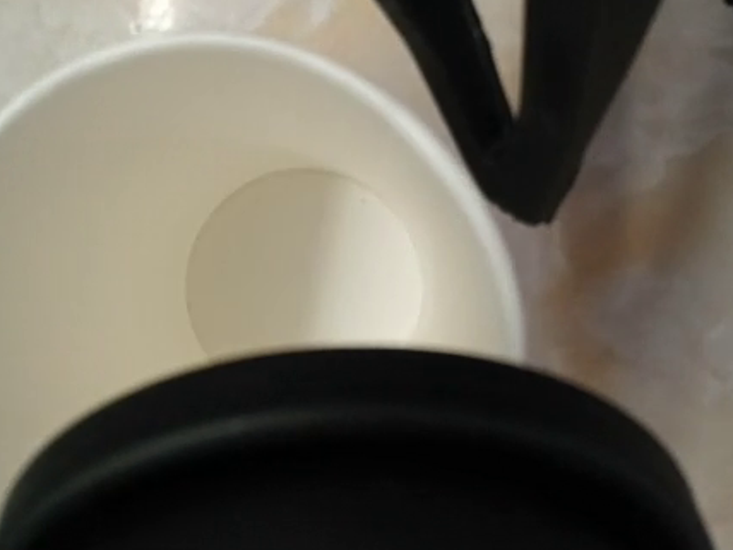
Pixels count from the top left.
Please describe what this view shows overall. The camera looks down at a close-up scene on a mottled, shiny surface. A pale, round, open-topped container is in view, with a smooth black rounded object covering part of it from below. A dark, pointed V-shaped part reaches in from the top edge.
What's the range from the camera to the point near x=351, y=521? 7.0 centimetres
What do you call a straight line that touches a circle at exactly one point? A tangent
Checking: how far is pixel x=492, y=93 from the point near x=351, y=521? 9.1 centimetres
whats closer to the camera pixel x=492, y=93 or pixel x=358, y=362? pixel x=358, y=362
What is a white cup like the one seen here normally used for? Holding drinks
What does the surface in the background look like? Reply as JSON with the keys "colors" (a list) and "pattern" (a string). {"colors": ["grey", "tan", "brown"], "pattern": "marbled"}
